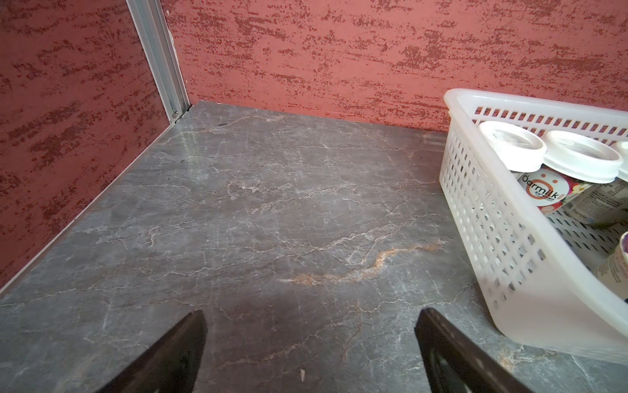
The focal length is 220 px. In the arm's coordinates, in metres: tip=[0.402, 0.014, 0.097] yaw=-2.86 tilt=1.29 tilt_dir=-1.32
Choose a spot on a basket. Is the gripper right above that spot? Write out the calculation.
Basket: at (554, 310)
Where the gripper would land: (299, 369)
Gap right in the picture ≈ 0.142 m
Gap up in the picture ≈ 0.015 m
Picture right, in the arm's axes = (cos(yaw), sin(yaw)) = (cos(-2.86), sin(-2.86)) = (-0.961, -0.278)
Picture up, in the arm's axes = (-sin(yaw), cos(yaw)) = (0.278, -0.961)
Move = gap right * picture right + gap up * picture up = 0.142 * (-0.961, -0.278) + 0.015 * (0.278, -0.961) = (-0.132, -0.054) m
New position = tip + move = (0.402, 0.014) + (-0.132, -0.054) = (0.270, -0.040) m
Length of the move = sqrt((-0.132)^2 + (-0.054)^2) = 0.143 m
Lined up (within 0.02 m)? 0.143 >= 0.02, so no
